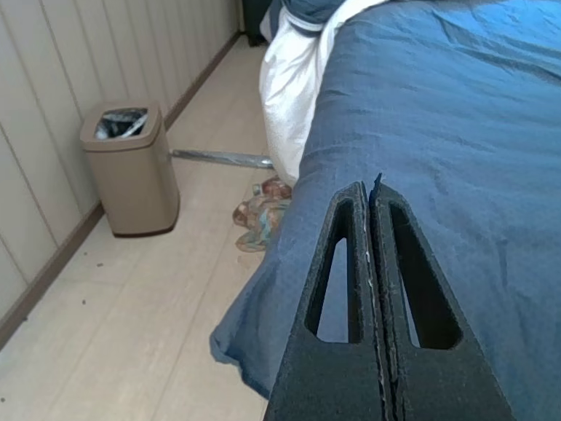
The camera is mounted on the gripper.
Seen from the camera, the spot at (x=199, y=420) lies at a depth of 82.4 cm.
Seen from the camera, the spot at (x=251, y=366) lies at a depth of 45.2 cm.
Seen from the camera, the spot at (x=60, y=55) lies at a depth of 107.7 cm.
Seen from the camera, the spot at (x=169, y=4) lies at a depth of 151.4 cm.
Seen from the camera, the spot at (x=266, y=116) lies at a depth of 101.8 cm.
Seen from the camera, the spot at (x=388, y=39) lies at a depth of 71.0 cm.
